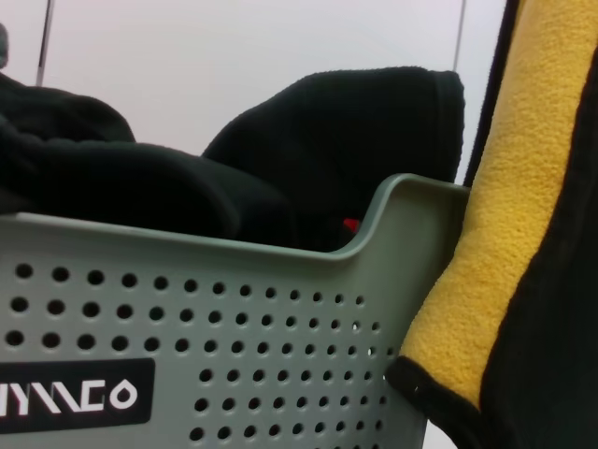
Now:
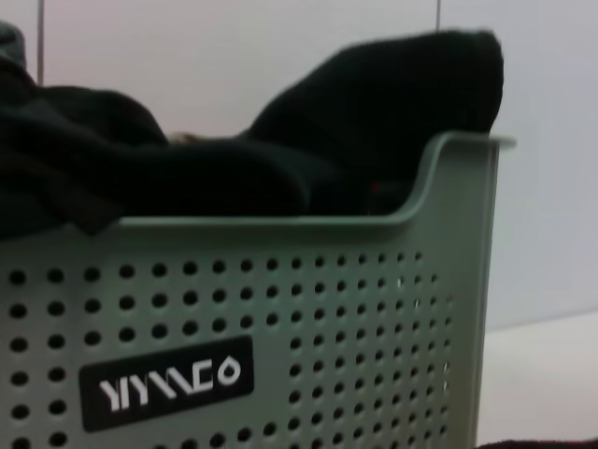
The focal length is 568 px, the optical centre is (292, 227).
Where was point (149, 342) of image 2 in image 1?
[37, 350]
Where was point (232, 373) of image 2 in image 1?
[127, 398]
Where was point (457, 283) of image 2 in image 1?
[401, 336]
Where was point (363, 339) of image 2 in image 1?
[285, 381]
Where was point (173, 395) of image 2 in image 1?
[57, 411]
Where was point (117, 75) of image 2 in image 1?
[114, 89]
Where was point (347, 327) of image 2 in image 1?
[268, 366]
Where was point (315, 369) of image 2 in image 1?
[225, 407]
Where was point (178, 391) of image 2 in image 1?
[64, 408]
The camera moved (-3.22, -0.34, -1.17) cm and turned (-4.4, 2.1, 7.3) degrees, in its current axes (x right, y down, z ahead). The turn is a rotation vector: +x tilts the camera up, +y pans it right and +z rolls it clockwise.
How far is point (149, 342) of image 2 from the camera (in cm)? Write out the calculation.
Same point in image 1: (37, 350)
Lens distortion: small
Corrected for the turn = (37, 350) rotated by (4.4, -2.1, -7.3) degrees = (31, 339)
Shift in x = 31 − 149 = -118 px
Pixels from centre = 31 − 292 = -261 px
Depth = (focal length × move right − pixels from centre × move ahead) ÷ shift = (568 × (-3.22) − (-261) × (-1.17)) ÷ (-118) = (-1828.96 − 305.37) ÷ (-118) = -2134.33 ÷ (-118) = 18.1 cm
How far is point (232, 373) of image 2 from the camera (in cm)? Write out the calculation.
Same point in image 1: (127, 398)
Lens distortion: small
Corrected for the turn = (127, 398) rotated by (4.4, -2.1, -7.3) degrees = (128, 374)
Shift in x = 128 − 232 = -104 px
Pixels from centre = 128 − 292 = -164 px
Depth = (focal length × move right − pixels from centre × move ahead) ÷ shift = (568 × (-3.22) − (-164) × (-1.17)) ÷ (-104) = (-1828.96 − 191.88) ÷ (-104) = -2020.84 ÷ (-104) = 19.4 cm
